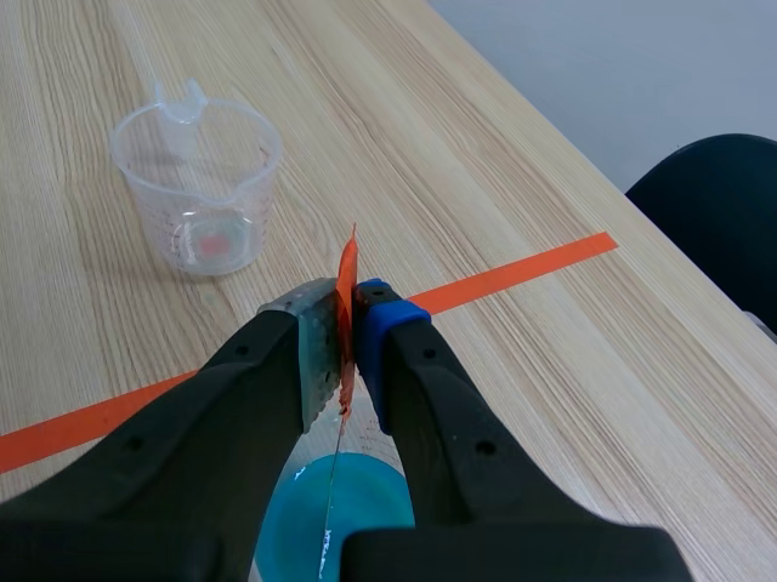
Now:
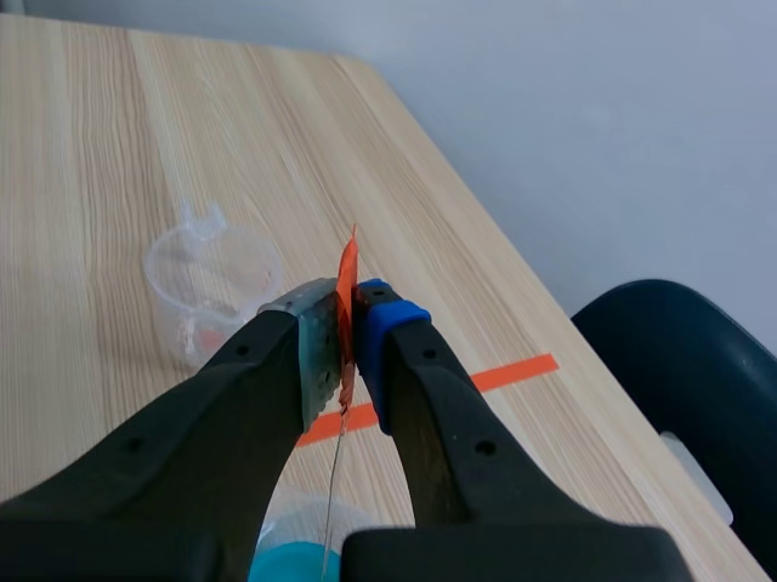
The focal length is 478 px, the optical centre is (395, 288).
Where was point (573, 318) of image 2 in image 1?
[629, 192]
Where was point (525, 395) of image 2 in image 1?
[582, 278]
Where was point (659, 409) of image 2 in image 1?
[736, 286]
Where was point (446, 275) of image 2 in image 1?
[476, 156]
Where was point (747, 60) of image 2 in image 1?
out of view
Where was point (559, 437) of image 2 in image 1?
[627, 320]
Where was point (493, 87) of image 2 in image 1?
out of view
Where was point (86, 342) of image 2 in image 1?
[69, 260]
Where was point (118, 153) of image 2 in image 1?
[81, 55]
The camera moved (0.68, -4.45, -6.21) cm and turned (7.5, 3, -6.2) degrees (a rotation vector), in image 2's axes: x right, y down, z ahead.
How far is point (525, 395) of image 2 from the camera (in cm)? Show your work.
Same point in image 1: (582, 278)
Lens distortion: small
Corrected for the turn = (582, 278) rotated by (-7.5, -3, 6.2) degrees = (552, 359)
Shift in y = 359 - 395 = -36 px
Pixels from centre = 359 - 288 = 71 px
Depth = (focal length * move down - pixels from centre * move ahead) / shift = (478 * (-4.45) - 71 * (-6.21)) / (-36) = (-2127.1 - (-440.91)) / (-36) = -1686.19 / (-36) = 46.8 cm
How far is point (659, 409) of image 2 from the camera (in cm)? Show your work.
Same point in image 1: (736, 286)
Lens distortion: small
Corrected for the turn = (736, 286) rotated by (-7.5, -3, 6.2) degrees = (699, 383)
Shift in x = 699 - 659 = 40 px
Pixels from centre = 699 - 395 = 304 px
Depth = (focal length * move right - pixels from centre * move ahead) / shift = (478 * 0.68 - 304 * (-6.21)) / 40 = (325.04 - (-1887.84)) / 40 = 2212.88 / 40 = 55.3 cm
